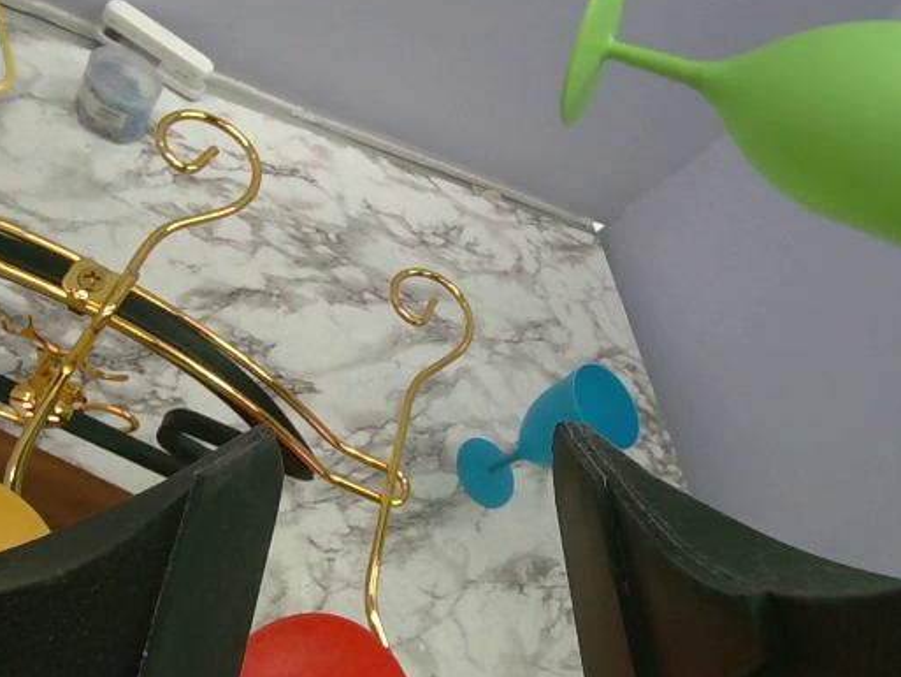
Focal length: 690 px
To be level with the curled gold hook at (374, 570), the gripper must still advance 0.8 inches.
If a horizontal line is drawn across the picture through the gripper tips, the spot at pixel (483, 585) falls below it.
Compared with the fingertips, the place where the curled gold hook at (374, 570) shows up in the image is lower.
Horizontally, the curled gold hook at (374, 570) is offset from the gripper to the left.
